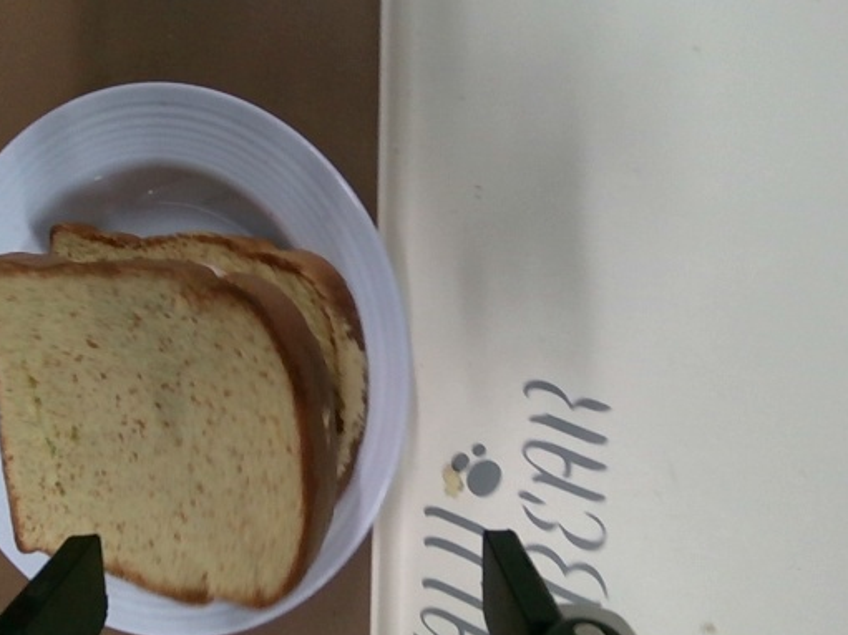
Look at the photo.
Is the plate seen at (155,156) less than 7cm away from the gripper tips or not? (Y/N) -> N
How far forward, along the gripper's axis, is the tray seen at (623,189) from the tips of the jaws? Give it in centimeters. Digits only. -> 7.3
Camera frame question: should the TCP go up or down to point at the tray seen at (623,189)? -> up
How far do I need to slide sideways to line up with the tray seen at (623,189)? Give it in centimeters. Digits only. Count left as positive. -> -11.3
